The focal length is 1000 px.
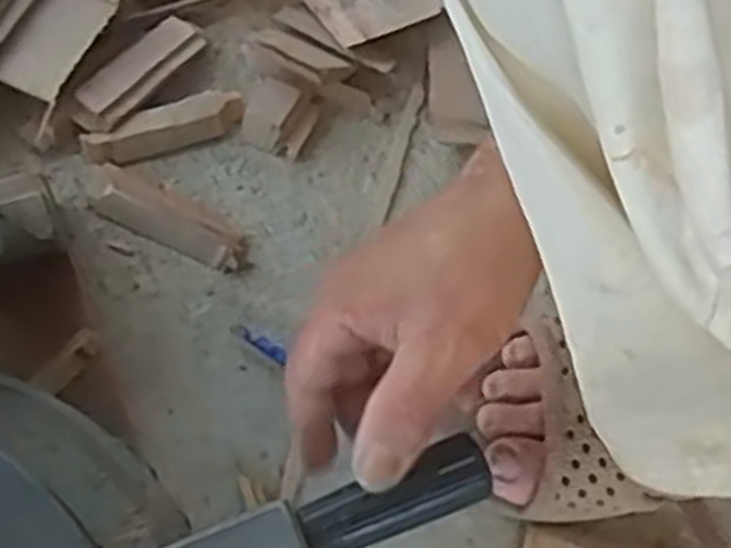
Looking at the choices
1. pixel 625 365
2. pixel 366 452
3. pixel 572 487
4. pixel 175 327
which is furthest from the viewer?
pixel 175 327

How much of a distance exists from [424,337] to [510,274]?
0.135ft

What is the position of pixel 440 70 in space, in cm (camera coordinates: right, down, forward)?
(4.7, -12.7, 61.5)

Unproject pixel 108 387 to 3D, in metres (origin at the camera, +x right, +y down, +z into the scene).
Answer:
(-0.134, 0.059, 0.522)

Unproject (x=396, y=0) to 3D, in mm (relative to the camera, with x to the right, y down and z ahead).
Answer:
(19, -171, 615)

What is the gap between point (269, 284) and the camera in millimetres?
555

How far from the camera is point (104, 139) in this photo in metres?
0.58

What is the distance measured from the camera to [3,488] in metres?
0.39

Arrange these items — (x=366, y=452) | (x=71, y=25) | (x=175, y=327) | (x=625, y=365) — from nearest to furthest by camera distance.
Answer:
(x=625, y=365) < (x=366, y=452) < (x=175, y=327) < (x=71, y=25)

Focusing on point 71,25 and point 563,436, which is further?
point 71,25

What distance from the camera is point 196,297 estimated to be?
549 mm

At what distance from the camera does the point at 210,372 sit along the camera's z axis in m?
0.54

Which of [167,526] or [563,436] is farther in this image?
[563,436]

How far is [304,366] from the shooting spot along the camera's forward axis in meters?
0.42

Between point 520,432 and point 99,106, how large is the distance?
30.6 cm

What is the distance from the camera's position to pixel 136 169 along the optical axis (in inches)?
22.88

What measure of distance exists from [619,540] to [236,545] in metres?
0.21

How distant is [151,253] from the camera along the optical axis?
0.56m

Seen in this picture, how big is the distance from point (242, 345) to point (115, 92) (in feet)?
0.58

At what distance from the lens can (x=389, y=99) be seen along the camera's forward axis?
0.61 meters

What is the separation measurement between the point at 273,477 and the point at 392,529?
0.378 feet

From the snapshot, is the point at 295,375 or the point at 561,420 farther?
the point at 561,420

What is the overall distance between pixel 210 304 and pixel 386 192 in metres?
0.12
